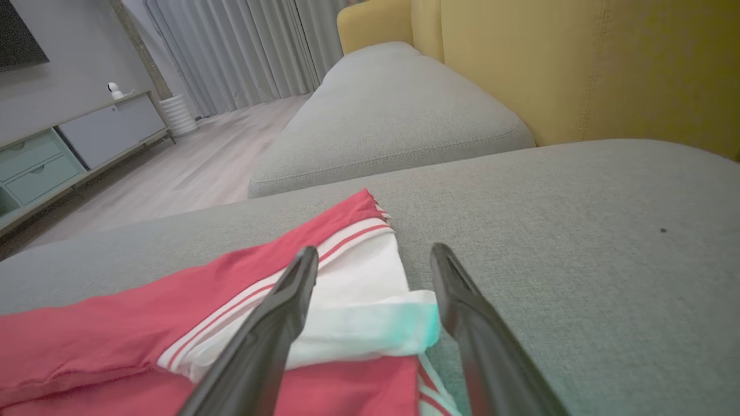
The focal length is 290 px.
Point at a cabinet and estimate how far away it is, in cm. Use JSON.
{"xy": [87, 139], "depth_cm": 184.6}
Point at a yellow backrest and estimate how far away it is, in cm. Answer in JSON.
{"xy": [578, 70], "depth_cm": 40.5}
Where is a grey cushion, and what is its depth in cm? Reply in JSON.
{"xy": [578, 260], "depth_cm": 17.7}
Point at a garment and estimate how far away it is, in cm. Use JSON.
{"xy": [144, 341], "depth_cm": 15.9}
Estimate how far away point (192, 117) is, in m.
2.925
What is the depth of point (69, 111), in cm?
199.0
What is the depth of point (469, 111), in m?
0.531
